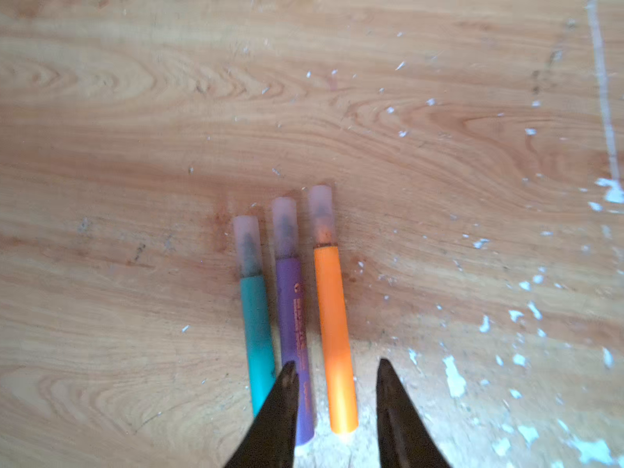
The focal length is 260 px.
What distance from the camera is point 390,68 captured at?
17.7 cm

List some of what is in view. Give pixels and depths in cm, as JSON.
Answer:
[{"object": "capped orange pen", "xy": [332, 316], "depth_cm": 15.1}, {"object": "capped purple pen", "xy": [291, 309], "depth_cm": 15.6}]

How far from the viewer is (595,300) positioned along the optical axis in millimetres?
139

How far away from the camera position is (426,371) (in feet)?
0.491

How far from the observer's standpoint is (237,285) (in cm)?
17.5

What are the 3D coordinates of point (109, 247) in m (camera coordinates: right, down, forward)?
(-0.139, 0.009, 0.194)

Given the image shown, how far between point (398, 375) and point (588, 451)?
10.2 centimetres

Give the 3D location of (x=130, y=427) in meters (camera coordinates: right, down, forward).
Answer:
(-0.111, 0.111, 0.176)

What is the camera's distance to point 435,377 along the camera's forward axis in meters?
0.148

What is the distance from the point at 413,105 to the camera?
171 millimetres

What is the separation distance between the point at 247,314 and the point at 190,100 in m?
0.152

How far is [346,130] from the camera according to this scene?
176mm

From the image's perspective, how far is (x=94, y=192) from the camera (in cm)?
20.2

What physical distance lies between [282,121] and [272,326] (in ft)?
0.423

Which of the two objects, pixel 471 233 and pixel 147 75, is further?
pixel 147 75

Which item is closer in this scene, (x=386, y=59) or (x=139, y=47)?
(x=386, y=59)

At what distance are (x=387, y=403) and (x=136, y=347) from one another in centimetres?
17.4

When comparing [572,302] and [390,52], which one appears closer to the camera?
[572,302]
